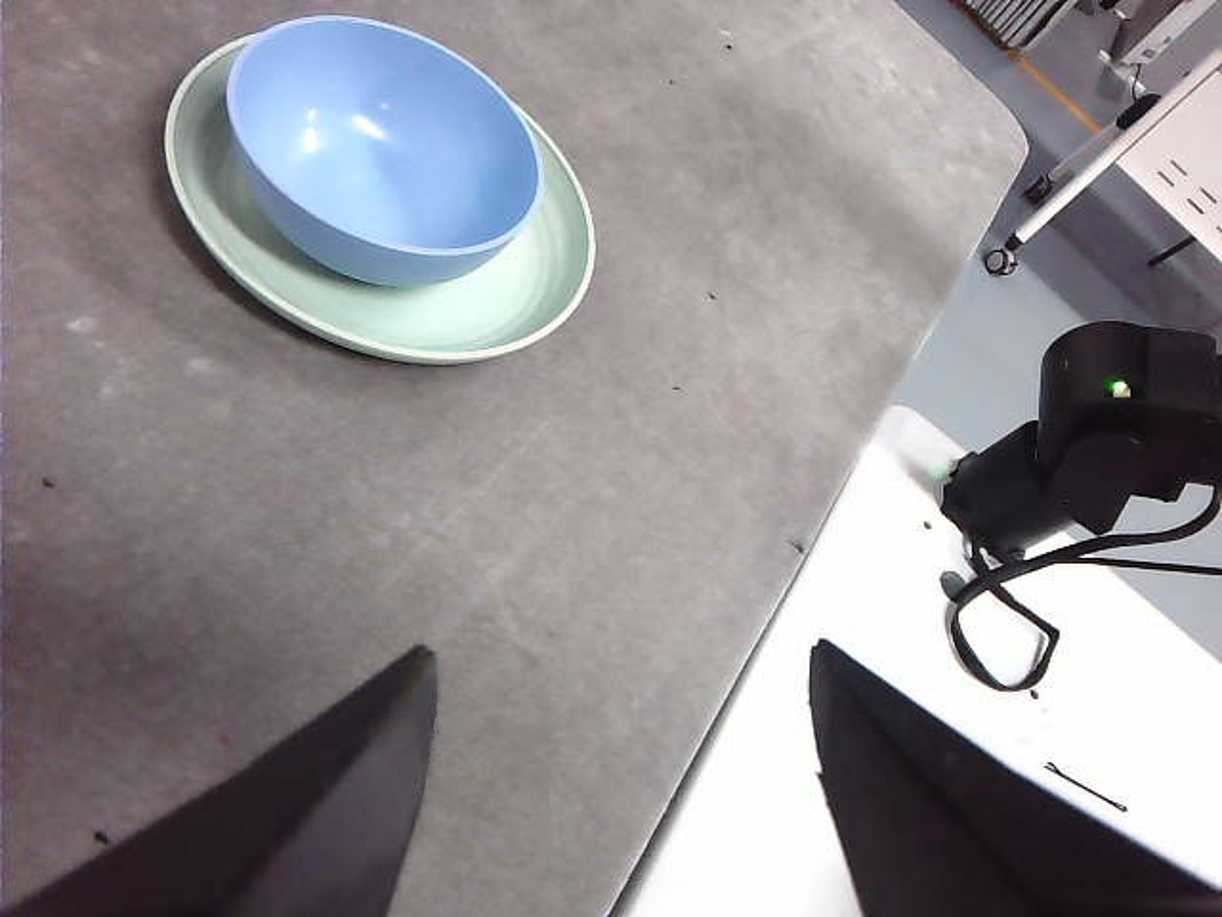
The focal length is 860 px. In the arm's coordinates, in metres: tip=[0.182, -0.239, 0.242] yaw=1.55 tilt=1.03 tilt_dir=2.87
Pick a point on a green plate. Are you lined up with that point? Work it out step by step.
Green plate: at (485, 314)
Going straight down, the gripper lands at: (370, 906)
Error right in the image ≈ 0.009 m
Error up in the image ≈ 0.261 m
Image right, in the arm's axes = (cos(yaw), sin(yaw)) = (cos(1.55), sin(1.55)) = (0.021, 1.000)
Image up, in the arm's axes = (-sin(yaw), cos(yaw)) = (-1.000, 0.021)
Move = error right × image right + error up × image up = 0.009 × (0.021, 1.000) + 0.261 × (-1.000, 0.021) = (-0.261, 0.014) m
Target = tip + move = (0.182, -0.239) + (-0.261, 0.014) = (-0.079, -0.225) m
Length of the move = √((-0.261)² + 0.014²) = 0.261 m
Lined up (within 0.02 m)? 0.261 ≥ 0.02, so no
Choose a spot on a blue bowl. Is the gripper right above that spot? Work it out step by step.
Blue bowl: at (388, 157)
Going straight down, the gripper lands at: (370, 906)
Error right in the image ≈ -0.053 m (as if seen from straight overhead; perspective puts the point's pixel right of the landing spot)
Error up in the image ≈ 0.340 m
Image right, in the arm's axes = (cos(yaw), sin(yaw)) = (cos(1.55), sin(1.55)) = (0.021, 1.000)
Image up, in the arm's axes = (-sin(yaw), cos(yaw)) = (-1.000, 0.021)
Move = error right × image right + error up × image up = -0.053 × (0.021, 1.000) + 0.340 × (-1.000, 0.021) = (-0.341, -0.046) m
Target = tip + move = (0.182, -0.239) + (-0.341, -0.046) = (-0.159, -0.285) m
Length of the move = √((-0.341)² + (-0.046)²) = 0.344 m
Lined up (within 0.02 m)? 0.344 ≥ 0.02, so no
